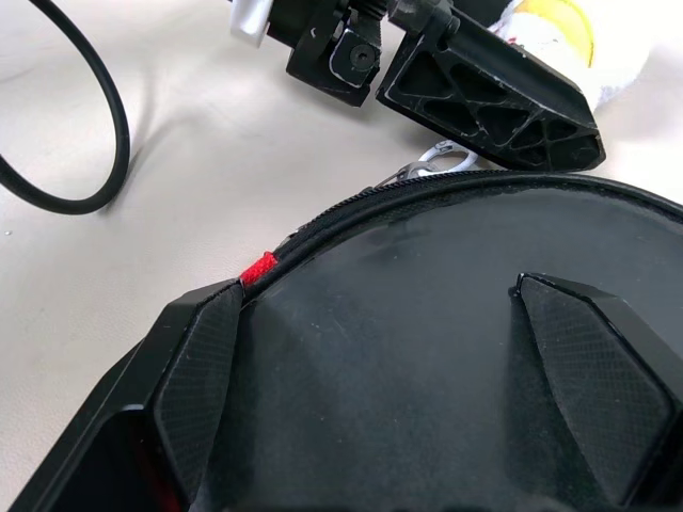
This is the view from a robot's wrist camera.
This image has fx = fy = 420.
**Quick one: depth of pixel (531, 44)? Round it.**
About 13 centimetres

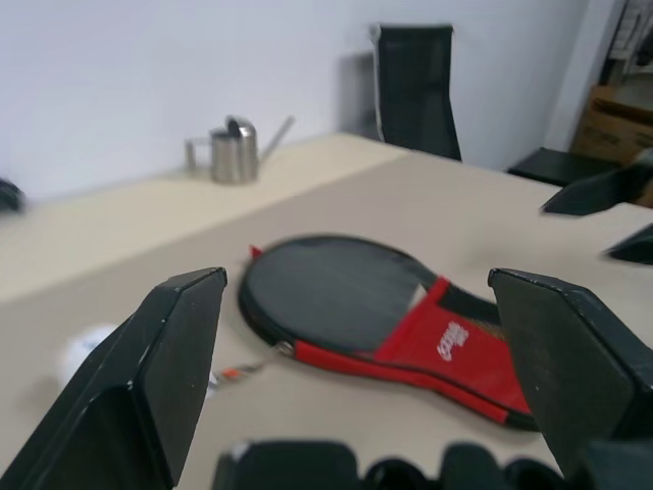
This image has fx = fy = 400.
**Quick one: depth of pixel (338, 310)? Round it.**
About 34 centimetres

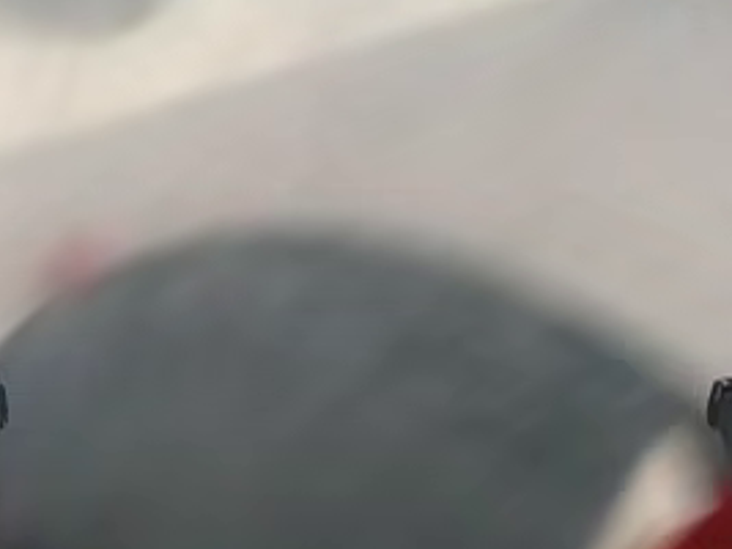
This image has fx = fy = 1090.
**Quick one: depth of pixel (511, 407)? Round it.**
About 27 centimetres

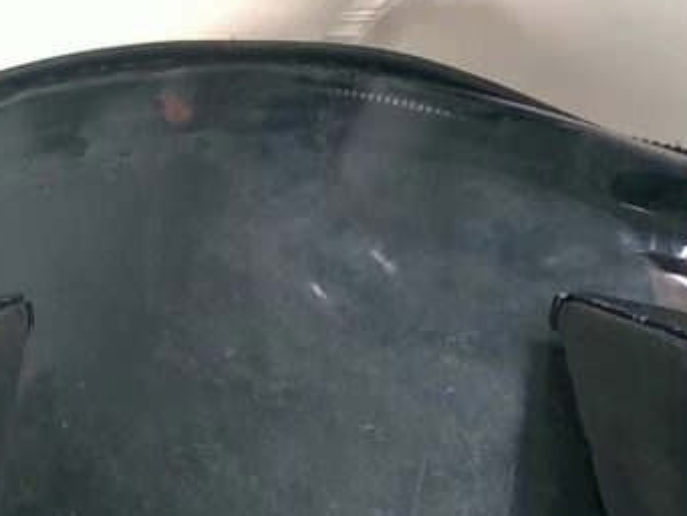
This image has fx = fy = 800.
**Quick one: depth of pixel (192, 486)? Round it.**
About 10 centimetres

